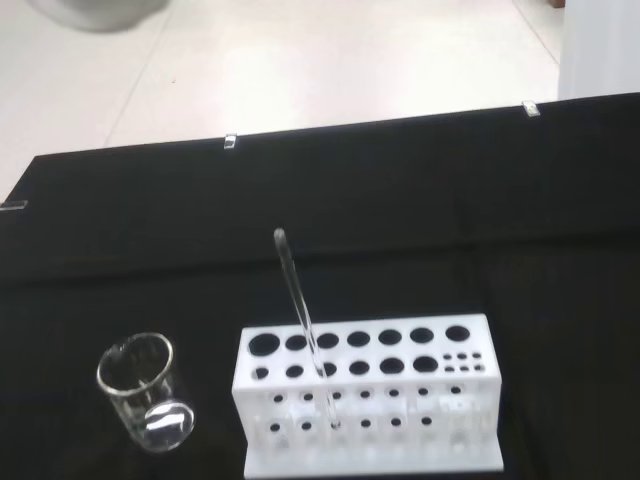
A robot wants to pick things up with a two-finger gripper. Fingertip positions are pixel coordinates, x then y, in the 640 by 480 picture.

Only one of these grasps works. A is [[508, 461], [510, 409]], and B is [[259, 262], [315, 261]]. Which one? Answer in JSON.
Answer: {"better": "B", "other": "misses"}

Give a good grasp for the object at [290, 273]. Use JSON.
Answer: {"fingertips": [[280, 291], [309, 246]]}

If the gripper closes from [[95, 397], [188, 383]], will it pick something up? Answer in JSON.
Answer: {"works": true}

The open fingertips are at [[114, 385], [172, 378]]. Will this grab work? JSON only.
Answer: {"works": false, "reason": "too_narrow"}

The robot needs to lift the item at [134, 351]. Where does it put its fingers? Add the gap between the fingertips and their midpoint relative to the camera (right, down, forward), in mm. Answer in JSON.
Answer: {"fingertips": [[95, 405], [188, 358]], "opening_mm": 89, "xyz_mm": [-166, 130, 569]}

